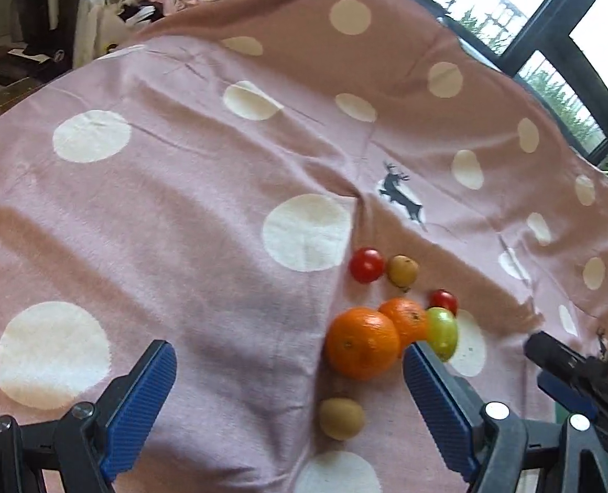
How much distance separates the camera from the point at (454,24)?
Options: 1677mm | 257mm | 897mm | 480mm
897mm
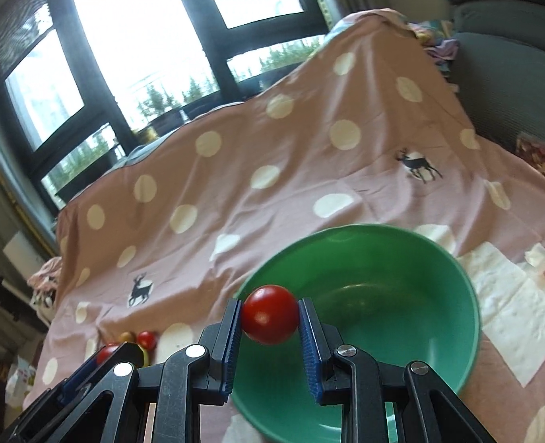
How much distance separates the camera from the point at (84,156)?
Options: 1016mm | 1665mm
1016mm
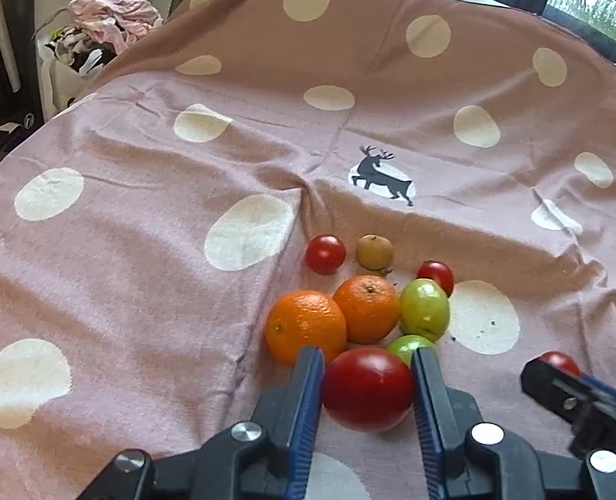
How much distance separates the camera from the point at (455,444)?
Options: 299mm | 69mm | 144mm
69mm
